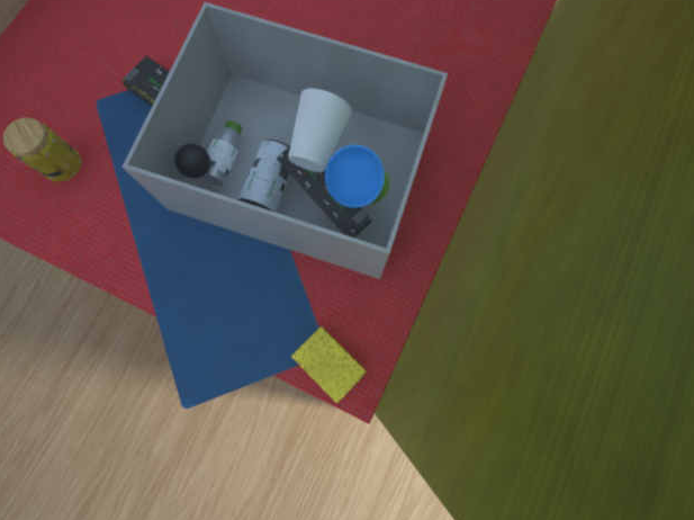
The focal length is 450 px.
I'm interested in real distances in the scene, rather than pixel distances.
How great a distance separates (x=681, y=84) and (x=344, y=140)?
581 millimetres

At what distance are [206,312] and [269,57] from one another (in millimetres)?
454

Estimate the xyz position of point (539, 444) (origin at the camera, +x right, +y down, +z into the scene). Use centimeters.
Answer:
(12.1, 11.6, 28.0)

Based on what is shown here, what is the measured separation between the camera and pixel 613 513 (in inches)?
7.51

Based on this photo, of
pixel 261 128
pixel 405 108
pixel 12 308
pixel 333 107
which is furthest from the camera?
pixel 12 308

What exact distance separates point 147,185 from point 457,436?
0.562 m

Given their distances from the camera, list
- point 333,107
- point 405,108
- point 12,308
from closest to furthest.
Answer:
1. point 333,107
2. point 405,108
3. point 12,308

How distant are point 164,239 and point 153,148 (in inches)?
6.72

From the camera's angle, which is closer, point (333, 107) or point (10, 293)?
point (333, 107)

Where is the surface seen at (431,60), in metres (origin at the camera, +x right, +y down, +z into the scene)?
(0.167, -0.396, 0.884)

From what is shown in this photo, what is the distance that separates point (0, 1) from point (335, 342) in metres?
0.917

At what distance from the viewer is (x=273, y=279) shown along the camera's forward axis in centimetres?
77.2

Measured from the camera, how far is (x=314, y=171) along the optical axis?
0.712 meters

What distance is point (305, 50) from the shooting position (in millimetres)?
728

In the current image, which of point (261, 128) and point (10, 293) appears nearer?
point (261, 128)

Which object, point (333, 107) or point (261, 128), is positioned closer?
point (333, 107)

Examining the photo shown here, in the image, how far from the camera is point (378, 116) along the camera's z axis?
0.839 m

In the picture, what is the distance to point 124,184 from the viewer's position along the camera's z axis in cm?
81.4

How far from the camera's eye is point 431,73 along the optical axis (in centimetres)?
68.3

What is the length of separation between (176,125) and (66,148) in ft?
0.703

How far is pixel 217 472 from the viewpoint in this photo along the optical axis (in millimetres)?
1347

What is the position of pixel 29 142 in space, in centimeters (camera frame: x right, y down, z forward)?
(-50.7, -18.8, 71.5)

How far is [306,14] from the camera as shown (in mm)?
908
